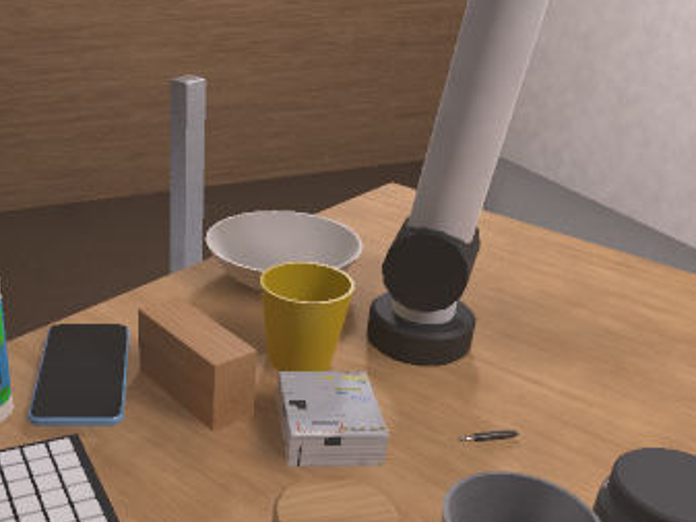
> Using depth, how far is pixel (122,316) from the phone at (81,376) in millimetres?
128 millimeters
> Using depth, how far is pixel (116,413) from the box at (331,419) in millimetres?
174 millimeters
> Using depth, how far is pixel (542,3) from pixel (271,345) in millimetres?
346 millimeters
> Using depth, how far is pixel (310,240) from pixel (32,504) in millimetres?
512 millimeters
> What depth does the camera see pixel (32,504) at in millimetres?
557 millimeters
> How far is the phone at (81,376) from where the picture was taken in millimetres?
723 millimeters
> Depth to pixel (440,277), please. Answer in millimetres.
782 millimeters
